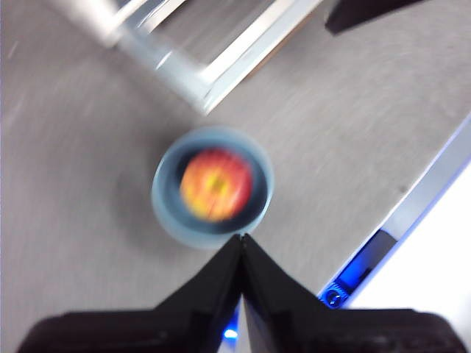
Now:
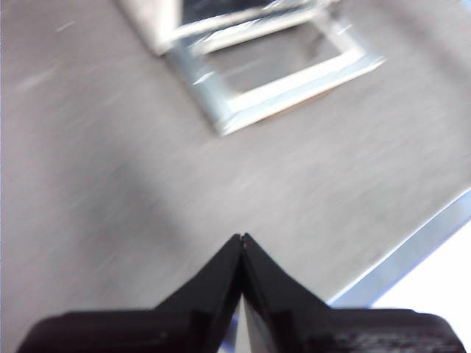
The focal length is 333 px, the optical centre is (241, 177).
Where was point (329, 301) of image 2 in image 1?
[359, 245]
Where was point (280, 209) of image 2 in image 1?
[290, 167]
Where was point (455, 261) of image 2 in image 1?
out of view
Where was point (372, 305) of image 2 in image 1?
[405, 238]
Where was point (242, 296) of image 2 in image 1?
on the gripper
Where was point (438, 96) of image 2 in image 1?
out of view
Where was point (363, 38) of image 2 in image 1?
out of view
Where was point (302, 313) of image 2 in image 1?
on the gripper
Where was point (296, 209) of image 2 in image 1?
[307, 162]
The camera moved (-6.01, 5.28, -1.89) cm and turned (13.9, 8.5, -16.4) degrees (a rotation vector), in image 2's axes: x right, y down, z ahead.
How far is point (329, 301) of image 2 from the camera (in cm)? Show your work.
Same point in image 1: (359, 245)
Lens distortion: small
Corrected for the turn = (359, 245) rotated by (-13.9, -8.5, 16.4) degrees = (278, 356)
Parallax in y = 356 - 301 = 55 px
Pixels from centre = 356 - 177 = 179 px
Depth = (focal length · move down - pixels from centre · move ahead) / parallax = (333 · 5.28 - 179 · (-1.89)) / 55 = (1758.24 - (-338.31)) / 55 = 2096.55 / 55 = 38.1 cm
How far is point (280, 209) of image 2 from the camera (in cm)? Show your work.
Same point in image 1: (290, 167)
Lens distortion: small
Corrected for the turn = (290, 167) rotated by (-13.9, -8.5, 16.4) degrees = (230, 255)
Parallax in x = 230 - 280 = -50 px
Pixels from centre = 230 - 241 = -11 px
Depth = (focal length · move right - pixels from centre · move ahead) / parallax = (333 · (-6.01) - (-11) · (-1.89)) / (-50) = (-2001.33 - 20.79) / (-50) = -2022.12 / (-50) = 40.4 cm
